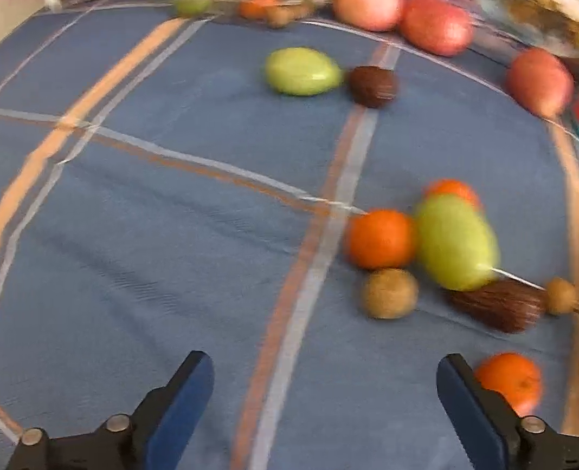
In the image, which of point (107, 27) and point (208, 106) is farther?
point (107, 27)

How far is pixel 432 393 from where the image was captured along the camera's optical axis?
14.8 centimetres

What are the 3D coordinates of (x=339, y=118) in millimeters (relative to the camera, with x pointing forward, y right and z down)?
(233, 35, -86)

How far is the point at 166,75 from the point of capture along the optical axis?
25.0 centimetres

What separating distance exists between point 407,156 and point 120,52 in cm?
29.3

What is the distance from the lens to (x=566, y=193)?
0.714 ft

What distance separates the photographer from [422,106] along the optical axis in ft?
0.812

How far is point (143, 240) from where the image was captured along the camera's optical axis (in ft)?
0.586

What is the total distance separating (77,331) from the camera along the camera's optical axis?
15.1 centimetres

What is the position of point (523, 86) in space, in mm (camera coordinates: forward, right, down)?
(256, 235, -161)

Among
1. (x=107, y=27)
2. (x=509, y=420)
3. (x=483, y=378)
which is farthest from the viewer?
(x=107, y=27)

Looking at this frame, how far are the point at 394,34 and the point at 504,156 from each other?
18.6 centimetres

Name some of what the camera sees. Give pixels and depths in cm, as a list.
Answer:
- small dark fruit (372, 85): 22.7 cm
- green fruit (456, 242): 14.4 cm
- dark brown fruit (501, 308): 15.1 cm
- kiwi (390, 292): 15.5 cm
- orange (512, 380): 12.5 cm

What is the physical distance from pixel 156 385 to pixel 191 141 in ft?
0.504

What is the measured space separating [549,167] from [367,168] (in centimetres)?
18.5

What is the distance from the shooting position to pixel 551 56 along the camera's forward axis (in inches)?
9.23

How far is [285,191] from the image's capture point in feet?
0.655

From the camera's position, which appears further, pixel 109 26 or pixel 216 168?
pixel 109 26
